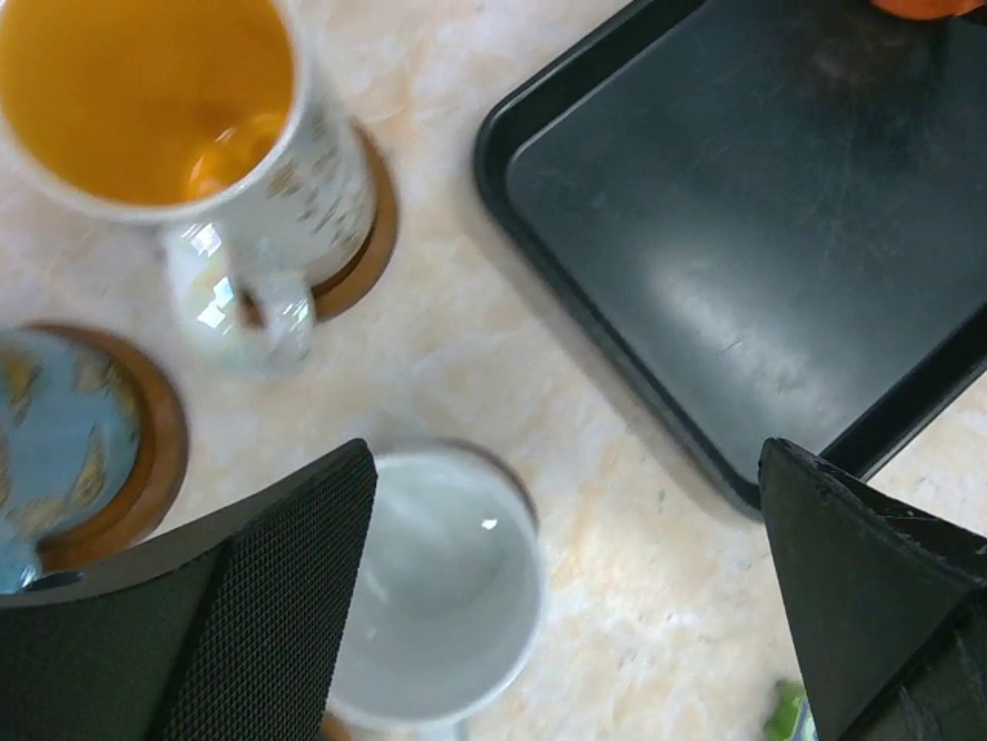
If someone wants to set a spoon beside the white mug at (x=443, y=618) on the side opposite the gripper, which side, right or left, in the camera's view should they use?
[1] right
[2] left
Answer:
[2]
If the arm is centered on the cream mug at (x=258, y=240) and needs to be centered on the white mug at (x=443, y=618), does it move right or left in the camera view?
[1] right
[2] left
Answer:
[1]
